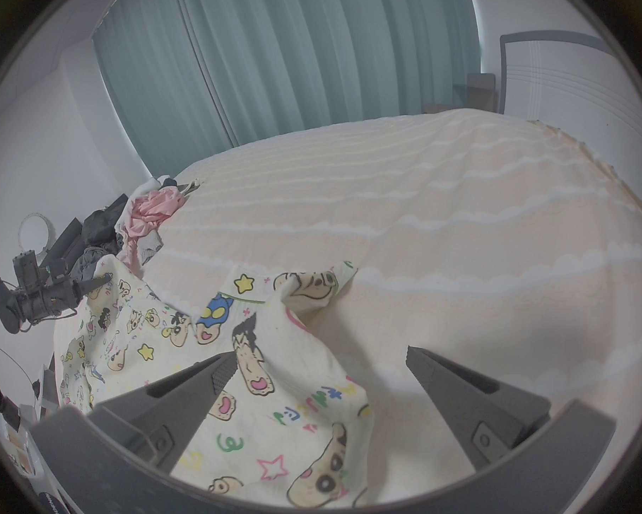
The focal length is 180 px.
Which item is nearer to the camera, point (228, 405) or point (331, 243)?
point (228, 405)

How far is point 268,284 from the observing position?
0.194 meters

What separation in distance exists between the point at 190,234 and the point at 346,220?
319mm

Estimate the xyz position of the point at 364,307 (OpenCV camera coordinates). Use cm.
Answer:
(3.6, 4.1, 14.5)

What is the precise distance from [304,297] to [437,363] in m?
0.098

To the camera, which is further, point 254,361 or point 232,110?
point 232,110

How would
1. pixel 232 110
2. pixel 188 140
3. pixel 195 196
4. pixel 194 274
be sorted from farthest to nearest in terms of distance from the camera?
pixel 188 140, pixel 232 110, pixel 195 196, pixel 194 274

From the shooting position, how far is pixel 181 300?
0.686ft

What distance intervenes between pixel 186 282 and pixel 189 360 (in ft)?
0.411

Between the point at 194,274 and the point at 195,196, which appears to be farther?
the point at 195,196

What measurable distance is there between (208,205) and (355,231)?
400 mm

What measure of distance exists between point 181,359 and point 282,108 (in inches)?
54.78

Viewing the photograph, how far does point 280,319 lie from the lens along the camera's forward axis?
104 mm

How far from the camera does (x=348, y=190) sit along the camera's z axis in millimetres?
289

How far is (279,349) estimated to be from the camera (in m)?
0.100

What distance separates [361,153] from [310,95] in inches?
36.15

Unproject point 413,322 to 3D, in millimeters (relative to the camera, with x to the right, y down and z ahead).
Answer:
(70, 48, 124)

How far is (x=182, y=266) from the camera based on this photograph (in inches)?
10.30

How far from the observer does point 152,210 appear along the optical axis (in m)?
0.426

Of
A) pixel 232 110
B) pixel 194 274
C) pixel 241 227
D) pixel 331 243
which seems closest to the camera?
pixel 331 243

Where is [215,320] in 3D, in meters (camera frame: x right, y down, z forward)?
(-0.114, 0.068, 0.174)

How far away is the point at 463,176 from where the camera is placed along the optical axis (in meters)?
0.195

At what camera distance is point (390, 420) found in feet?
0.283
